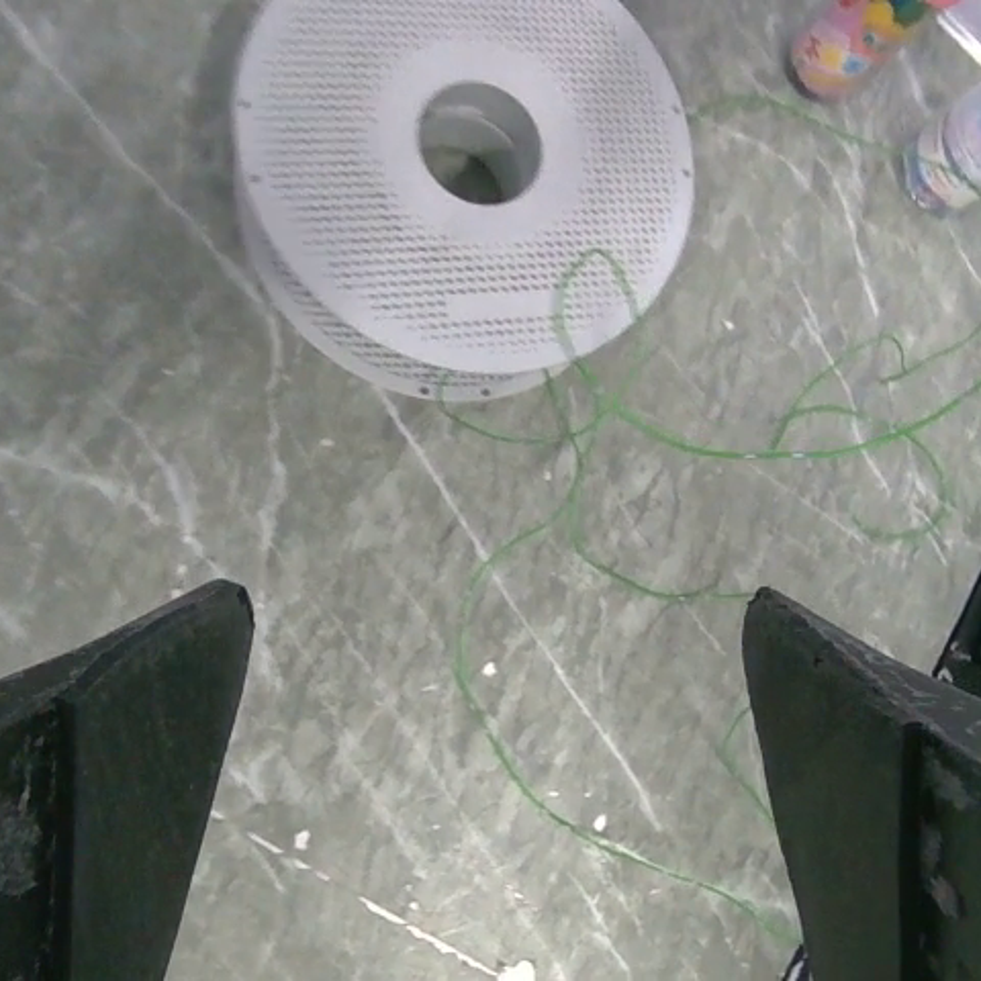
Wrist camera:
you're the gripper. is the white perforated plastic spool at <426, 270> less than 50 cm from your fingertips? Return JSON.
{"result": true}
